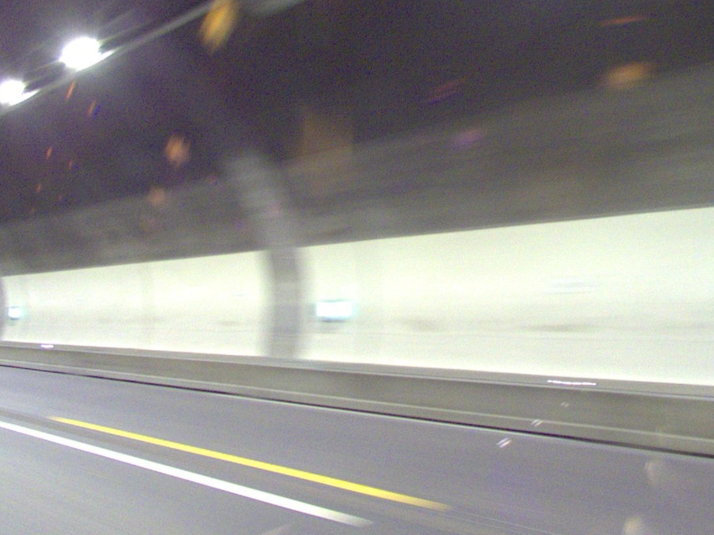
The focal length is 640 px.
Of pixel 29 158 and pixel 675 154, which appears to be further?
pixel 29 158

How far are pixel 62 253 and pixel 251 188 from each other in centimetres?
1238

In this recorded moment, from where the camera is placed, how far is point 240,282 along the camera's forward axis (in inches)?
752

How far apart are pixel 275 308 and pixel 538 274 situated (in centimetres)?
776

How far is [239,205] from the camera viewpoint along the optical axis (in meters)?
18.3

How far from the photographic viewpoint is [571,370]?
23.3ft

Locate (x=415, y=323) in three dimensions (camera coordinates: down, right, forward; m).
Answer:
(1.28, 1.33, 14.86)

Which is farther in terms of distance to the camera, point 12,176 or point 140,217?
point 12,176

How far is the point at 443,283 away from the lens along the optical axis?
1457cm

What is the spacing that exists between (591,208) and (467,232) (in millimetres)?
2678

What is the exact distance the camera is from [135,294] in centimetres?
2290

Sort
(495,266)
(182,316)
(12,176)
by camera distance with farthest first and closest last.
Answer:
1. (12,176)
2. (182,316)
3. (495,266)

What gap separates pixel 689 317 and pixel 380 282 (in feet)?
22.5

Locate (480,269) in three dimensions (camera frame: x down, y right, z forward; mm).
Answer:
(40, 2648, 13981)

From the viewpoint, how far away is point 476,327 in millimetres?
13812

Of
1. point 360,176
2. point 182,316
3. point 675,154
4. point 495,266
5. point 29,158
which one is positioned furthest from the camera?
point 29,158

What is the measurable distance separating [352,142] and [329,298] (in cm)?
406

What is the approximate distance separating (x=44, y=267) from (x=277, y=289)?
14573 mm

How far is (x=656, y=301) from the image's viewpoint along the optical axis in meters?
11.7

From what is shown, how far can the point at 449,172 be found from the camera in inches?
548

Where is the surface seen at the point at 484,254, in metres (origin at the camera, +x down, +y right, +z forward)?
(-0.25, 2.71, 13.93)

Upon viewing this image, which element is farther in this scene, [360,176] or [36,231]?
[36,231]

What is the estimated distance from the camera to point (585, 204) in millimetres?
12405
